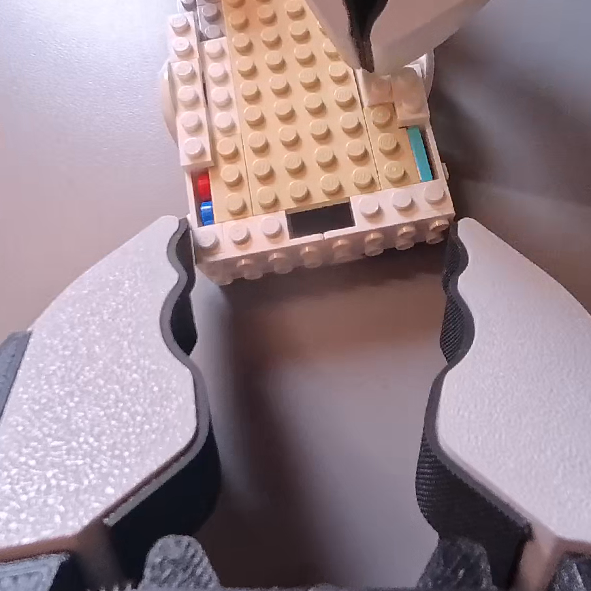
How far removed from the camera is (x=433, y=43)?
121 millimetres

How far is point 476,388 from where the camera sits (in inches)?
3.17

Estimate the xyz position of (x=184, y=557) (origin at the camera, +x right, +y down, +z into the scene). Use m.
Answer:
(-0.011, 0.028, 0.061)

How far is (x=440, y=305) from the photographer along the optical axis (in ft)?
0.469

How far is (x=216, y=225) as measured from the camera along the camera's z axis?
136 millimetres

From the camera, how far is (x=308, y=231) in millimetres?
136

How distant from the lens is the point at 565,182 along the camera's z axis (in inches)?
5.77

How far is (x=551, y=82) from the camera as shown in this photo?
15.5 cm

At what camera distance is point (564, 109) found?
0.498 ft

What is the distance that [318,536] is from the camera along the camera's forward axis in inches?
5.25
